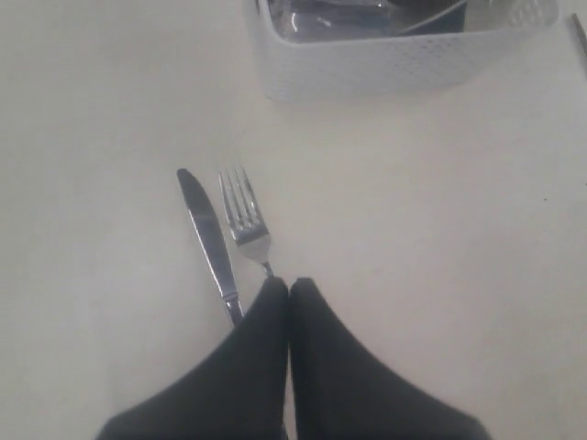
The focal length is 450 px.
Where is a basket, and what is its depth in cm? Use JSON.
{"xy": [328, 69], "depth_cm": 32.4}
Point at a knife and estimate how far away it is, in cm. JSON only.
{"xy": [200, 210], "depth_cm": 33.0}
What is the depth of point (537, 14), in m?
0.351
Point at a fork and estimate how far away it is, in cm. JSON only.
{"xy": [249, 231], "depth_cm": 33.0}
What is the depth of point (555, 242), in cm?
38.2
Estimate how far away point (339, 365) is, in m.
0.074
